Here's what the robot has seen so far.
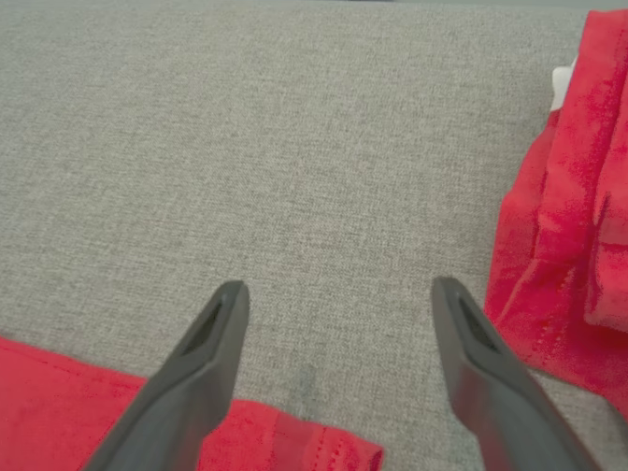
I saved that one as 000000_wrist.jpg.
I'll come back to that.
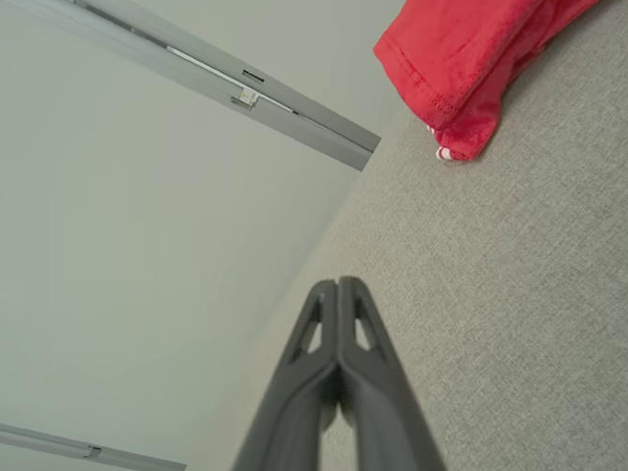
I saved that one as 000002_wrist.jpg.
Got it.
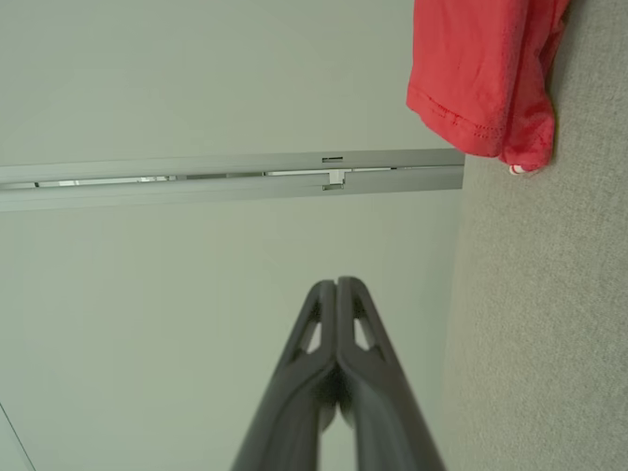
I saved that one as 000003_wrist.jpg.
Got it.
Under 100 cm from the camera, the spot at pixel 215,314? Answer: yep
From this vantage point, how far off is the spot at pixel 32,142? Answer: It's roughly 60.9 cm from the lens.
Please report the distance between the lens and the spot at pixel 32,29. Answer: Somewhere near 54.9 cm.
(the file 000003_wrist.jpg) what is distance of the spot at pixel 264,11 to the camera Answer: It's about 55.9 cm away.
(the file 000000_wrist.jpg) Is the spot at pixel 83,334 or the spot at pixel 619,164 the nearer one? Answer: The closer one is the spot at pixel 619,164.
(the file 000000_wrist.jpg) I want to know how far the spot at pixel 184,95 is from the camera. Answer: It's roughly 22.5 cm from the lens.
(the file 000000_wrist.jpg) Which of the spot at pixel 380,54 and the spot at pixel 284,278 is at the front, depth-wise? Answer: The spot at pixel 284,278 is the nearer one.
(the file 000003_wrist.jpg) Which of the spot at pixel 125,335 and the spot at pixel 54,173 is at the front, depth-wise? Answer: Should be the spot at pixel 54,173.
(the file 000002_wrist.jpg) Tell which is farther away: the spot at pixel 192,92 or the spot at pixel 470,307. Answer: My answer is the spot at pixel 192,92.
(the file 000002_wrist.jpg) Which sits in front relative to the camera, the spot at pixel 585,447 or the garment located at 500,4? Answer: The spot at pixel 585,447 is nearer.
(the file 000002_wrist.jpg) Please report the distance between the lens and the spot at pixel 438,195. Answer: Close to 29.0 cm.
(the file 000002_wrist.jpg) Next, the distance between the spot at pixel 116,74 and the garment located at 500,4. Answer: They're about 53.3 cm apart.
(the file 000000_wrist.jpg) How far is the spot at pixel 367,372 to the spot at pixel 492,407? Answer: Estimated: 7.3 cm.
